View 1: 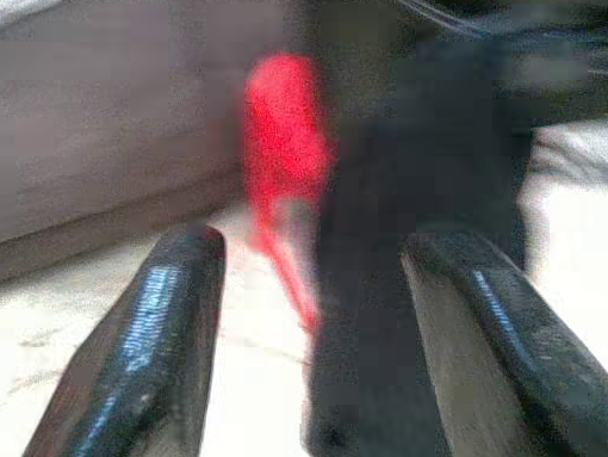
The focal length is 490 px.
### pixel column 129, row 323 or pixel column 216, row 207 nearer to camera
pixel column 129, row 323

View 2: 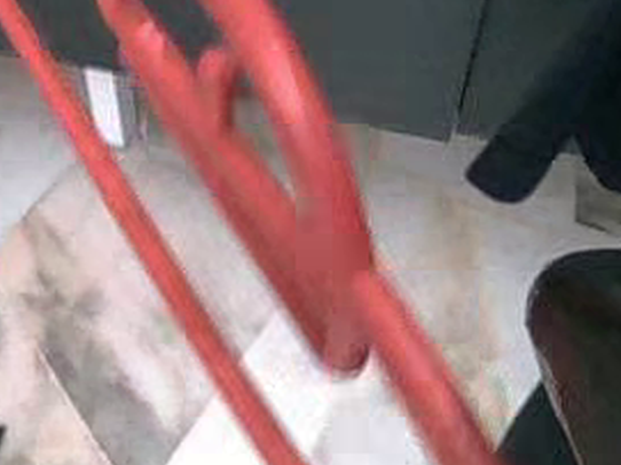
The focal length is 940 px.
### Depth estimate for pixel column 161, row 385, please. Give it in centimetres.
roughly 89.1 cm

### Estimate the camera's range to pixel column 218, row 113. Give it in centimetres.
roughly 14.6 cm

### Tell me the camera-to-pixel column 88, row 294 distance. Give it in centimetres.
roughly 94.8 cm

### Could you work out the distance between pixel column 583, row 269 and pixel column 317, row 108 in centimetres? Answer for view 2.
roughly 3.3 cm

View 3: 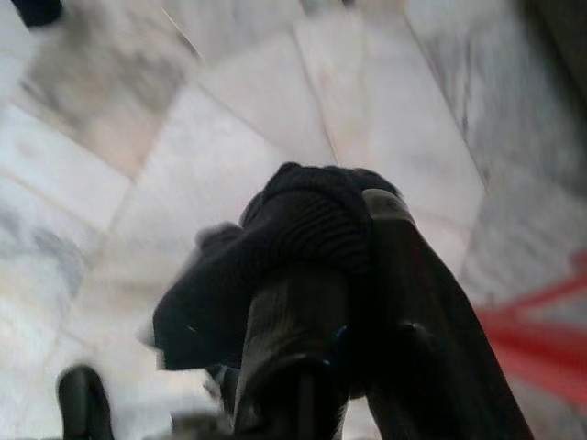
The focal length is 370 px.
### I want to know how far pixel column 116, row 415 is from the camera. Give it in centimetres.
roughly 61.8 cm

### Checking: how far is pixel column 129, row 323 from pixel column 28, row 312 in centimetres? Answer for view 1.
roughly 94.3 cm

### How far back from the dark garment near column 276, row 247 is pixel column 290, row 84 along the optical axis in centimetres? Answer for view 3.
roughly 66.9 cm

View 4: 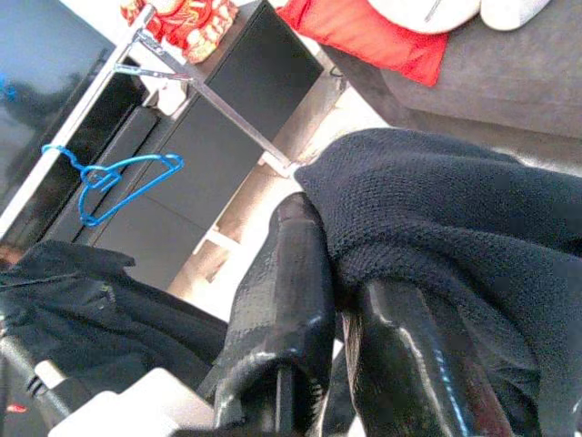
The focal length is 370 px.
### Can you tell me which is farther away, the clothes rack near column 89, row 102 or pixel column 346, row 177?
the clothes rack near column 89, row 102

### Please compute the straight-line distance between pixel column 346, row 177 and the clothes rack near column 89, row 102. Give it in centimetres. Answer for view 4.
roughly 75.8 cm

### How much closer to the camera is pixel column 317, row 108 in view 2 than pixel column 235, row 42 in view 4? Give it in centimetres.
105.3 cm

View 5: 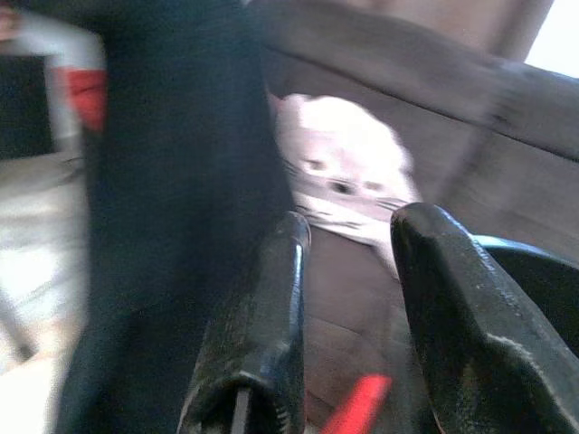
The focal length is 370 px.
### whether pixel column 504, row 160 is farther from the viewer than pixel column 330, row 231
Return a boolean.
true

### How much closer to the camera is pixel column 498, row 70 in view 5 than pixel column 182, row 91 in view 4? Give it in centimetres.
31.6 cm

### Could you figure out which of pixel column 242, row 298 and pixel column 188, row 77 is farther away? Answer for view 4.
pixel column 188, row 77

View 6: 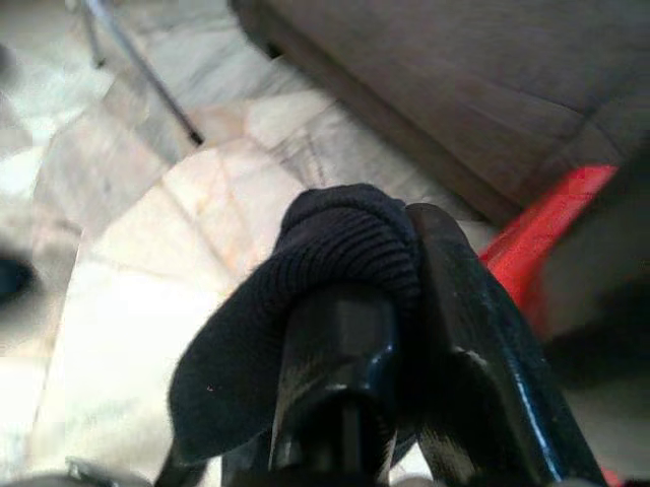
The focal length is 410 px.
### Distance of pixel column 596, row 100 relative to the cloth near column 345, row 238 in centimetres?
roughly 57.0 cm

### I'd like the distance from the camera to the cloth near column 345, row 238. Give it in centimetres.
roughly 6.0 cm

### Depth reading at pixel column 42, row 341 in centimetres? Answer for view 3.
roughly 63.4 cm

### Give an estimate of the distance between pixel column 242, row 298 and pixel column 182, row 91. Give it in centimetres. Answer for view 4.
roughly 128.0 cm

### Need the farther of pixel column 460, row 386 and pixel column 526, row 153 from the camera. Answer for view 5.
pixel column 526, row 153

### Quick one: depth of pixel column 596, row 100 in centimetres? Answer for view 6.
roughly 49.6 cm

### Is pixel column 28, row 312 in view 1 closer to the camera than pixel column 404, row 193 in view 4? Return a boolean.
false

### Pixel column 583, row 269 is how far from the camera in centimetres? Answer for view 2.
roughly 9.7 cm

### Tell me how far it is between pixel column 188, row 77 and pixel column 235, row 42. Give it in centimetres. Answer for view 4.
roughly 43.6 cm

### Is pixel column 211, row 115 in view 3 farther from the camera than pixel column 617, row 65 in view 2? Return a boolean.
true

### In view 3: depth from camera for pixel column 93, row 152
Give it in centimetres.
roughly 69.6 cm

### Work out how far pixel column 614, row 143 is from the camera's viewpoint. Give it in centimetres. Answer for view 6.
roughly 48.4 cm

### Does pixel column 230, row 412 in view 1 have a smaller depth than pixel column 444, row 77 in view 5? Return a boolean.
true

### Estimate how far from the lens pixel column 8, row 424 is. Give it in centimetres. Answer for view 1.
roughly 77.1 cm

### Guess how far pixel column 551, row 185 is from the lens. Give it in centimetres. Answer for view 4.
roughly 8.9 cm

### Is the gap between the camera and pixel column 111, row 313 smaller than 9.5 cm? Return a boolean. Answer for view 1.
true

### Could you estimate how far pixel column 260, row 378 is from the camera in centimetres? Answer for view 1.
roughly 79.4 cm

